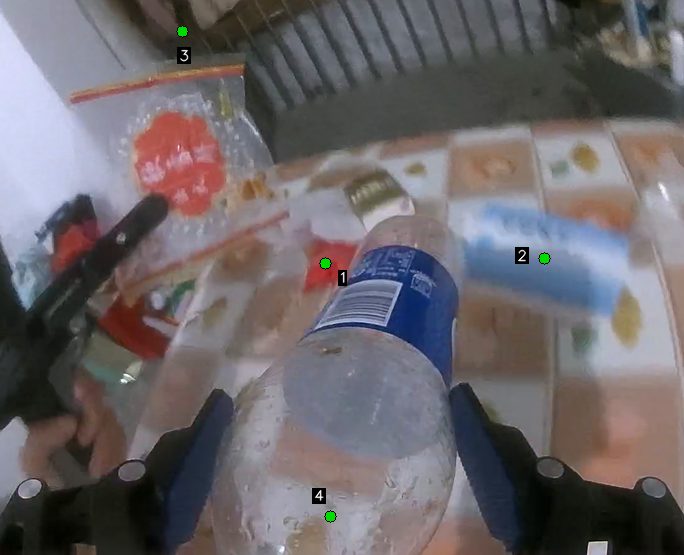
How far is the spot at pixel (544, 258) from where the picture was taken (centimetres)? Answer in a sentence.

The camera sees the spot at pixel (544, 258) at a depth of 22.1cm.

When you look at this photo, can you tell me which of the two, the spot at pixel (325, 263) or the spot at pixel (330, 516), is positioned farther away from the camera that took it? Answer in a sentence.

Of the spot at pixel (325, 263) and the spot at pixel (330, 516), the more remote from the camera is the spot at pixel (325, 263).

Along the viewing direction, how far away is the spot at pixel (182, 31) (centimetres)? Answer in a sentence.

The image puts the spot at pixel (182, 31) at a depth of 140.3cm.

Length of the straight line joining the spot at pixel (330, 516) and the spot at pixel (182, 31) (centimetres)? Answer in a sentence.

The real-world distance between the spot at pixel (330, 516) and the spot at pixel (182, 31) is approximately 195.5cm.

